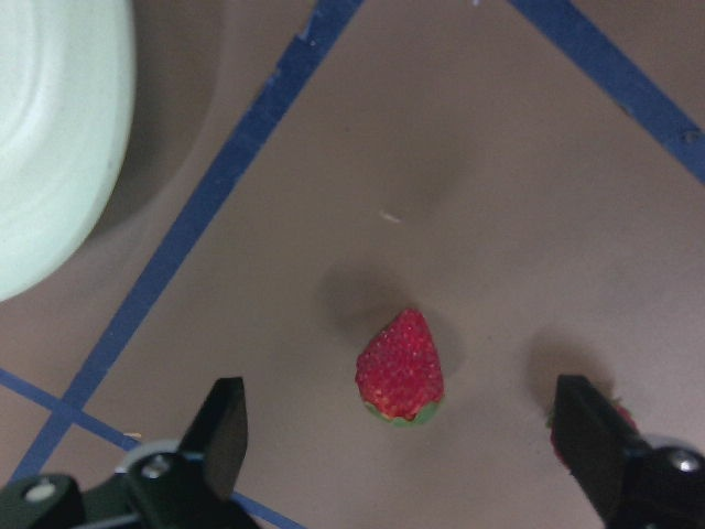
[request] To point the jaws dead-on at the plate @ (67, 50), how much should they move horizontally and vertically in the gripper frame, in inches? Roughly is fine. Spell it out.
[reply] Four inches to the left and four inches up.
[request] Can you tell how far the strawberry @ (400, 377) is from the camera, in inches? Roughly is fine. Spell it out.
[reply] Seven inches.
